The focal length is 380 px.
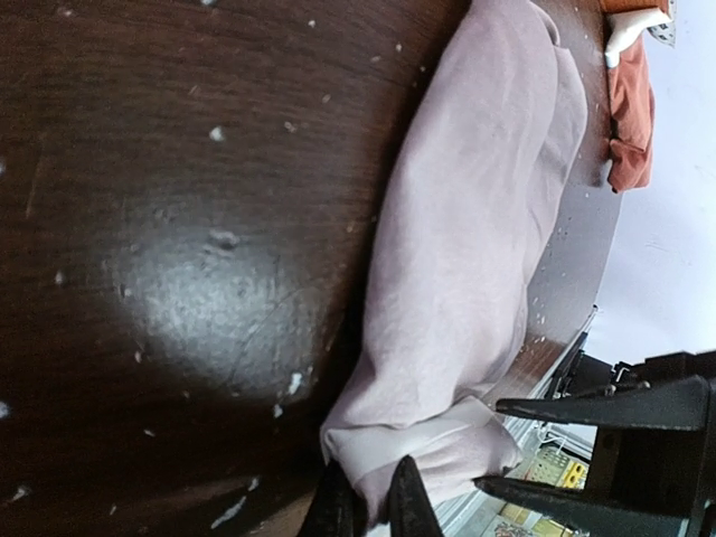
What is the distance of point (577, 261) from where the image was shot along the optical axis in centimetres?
29.3

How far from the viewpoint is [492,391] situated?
19.8cm

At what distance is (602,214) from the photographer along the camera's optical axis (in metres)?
0.348

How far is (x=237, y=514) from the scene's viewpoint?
7.4 centimetres

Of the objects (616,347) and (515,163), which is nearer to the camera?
(515,163)

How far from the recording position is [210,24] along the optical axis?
4.0 centimetres

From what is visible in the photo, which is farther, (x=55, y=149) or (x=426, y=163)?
(x=426, y=163)

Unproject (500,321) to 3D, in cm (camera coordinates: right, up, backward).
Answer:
(4.2, -1.4, -11.5)

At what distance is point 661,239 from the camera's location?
54.6 cm

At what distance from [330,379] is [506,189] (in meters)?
0.069

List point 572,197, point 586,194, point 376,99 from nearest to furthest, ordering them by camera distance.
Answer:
point 376,99
point 572,197
point 586,194

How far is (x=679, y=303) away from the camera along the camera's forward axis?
1.773 feet

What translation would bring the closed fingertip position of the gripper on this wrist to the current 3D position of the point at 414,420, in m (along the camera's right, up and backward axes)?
(0.011, 0.015, -0.002)

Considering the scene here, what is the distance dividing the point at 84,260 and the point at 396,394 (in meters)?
0.072

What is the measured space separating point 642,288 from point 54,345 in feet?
2.577

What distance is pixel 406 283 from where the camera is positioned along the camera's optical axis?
0.082 meters

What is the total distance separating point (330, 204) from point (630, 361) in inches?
31.03

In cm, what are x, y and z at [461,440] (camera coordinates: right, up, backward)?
(3.0, -5.2, -11.2)

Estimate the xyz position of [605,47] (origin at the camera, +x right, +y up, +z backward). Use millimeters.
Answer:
(178, 174, -207)

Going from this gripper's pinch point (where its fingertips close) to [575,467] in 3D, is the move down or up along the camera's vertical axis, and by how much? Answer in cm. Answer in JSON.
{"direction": "down", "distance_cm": 37.3}

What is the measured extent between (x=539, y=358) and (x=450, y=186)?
255mm

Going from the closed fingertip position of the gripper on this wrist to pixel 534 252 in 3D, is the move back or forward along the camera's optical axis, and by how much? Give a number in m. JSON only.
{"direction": "forward", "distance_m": 0.042}

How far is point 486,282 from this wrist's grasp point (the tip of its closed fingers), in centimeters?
6.2

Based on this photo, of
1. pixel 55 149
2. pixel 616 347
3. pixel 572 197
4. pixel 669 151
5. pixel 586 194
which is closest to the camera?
pixel 55 149

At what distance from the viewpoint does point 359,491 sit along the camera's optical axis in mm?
77
